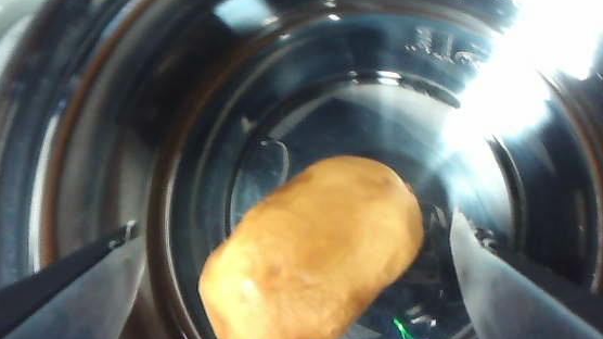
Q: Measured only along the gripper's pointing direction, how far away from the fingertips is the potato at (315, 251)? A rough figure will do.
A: 2 centimeters ahead.
